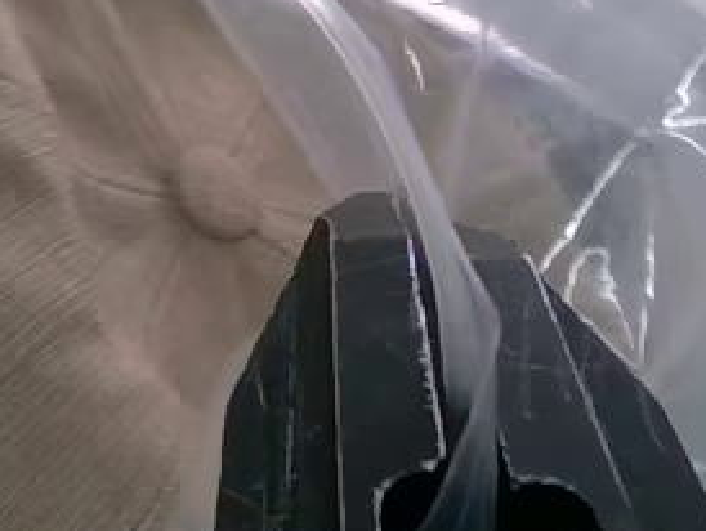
**Question:** Which of point (x=112, y=519) and point (x=405, y=421) is at the greater distance from the camera?
**Answer:** point (x=112, y=519)

**Question:** Give the depth of point (x=50, y=357) relative to the camera. In millimeters, please. Digits only.
**Answer:** 127

**Question:** Which has the larger depth value, point (x=586, y=413) or point (x=83, y=372)?
**Answer:** point (x=83, y=372)

**Question:** need distance point (x=328, y=297) to point (x=112, y=519)
In millimeters, please. Digits only.
**Answer:** 64

